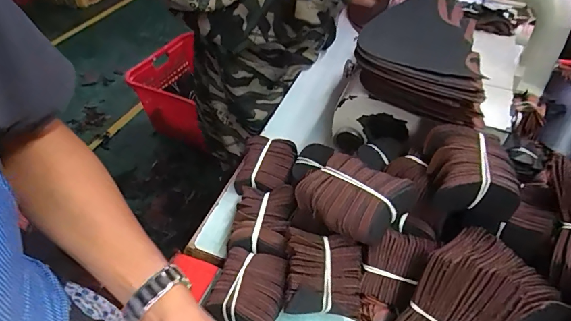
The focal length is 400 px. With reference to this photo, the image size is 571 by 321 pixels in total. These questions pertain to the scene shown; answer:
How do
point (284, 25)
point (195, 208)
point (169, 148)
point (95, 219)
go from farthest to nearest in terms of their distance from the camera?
point (169, 148), point (195, 208), point (284, 25), point (95, 219)

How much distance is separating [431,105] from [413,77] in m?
0.038

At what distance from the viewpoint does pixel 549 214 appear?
424 millimetres

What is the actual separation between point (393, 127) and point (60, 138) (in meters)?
0.405

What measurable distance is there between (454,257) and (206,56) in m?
0.659

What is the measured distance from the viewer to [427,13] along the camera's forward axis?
1.745ft

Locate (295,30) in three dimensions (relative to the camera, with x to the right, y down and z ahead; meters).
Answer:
(0.016, -0.209, 0.641)

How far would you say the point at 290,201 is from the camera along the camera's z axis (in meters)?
0.529

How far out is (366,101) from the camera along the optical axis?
1.786ft

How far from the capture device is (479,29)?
0.643 m

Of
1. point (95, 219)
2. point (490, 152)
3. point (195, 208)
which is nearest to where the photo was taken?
point (95, 219)

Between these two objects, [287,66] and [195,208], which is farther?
[195,208]

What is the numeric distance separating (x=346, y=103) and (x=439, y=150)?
0.165 metres

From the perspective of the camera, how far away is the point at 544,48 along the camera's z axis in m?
0.582

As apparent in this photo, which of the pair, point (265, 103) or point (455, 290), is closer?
point (455, 290)

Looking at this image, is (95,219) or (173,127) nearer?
(95,219)

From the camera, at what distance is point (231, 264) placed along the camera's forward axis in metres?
0.464

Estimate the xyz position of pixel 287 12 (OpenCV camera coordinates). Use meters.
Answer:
(0.004, -0.227, 0.614)

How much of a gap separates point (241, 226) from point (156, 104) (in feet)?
4.364

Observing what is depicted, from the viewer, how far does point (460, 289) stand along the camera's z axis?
14.48 inches

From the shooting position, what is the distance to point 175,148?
5.854 feet

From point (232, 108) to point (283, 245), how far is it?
0.452 meters

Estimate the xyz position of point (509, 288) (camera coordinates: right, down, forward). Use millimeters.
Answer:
(197, 113, 354)
